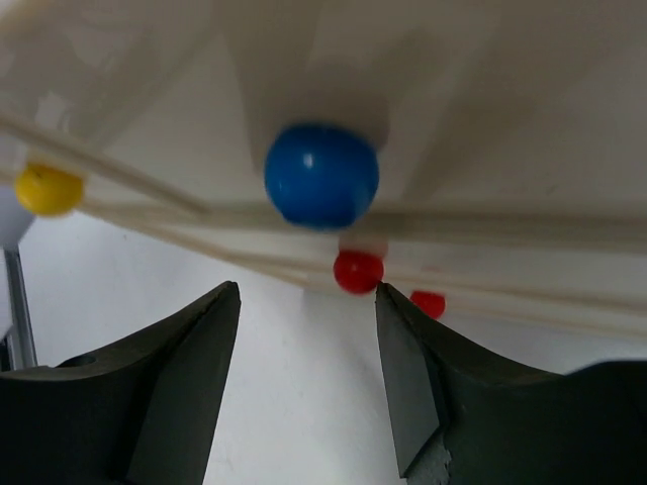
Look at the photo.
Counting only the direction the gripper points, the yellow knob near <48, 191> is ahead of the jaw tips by 0.9 cm.
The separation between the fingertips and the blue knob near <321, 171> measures 9.1 cm.
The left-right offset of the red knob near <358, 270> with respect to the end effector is 1.9 cm right.
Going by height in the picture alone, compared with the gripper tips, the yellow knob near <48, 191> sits higher.
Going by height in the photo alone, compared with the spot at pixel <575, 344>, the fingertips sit higher.
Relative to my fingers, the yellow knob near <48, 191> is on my left.
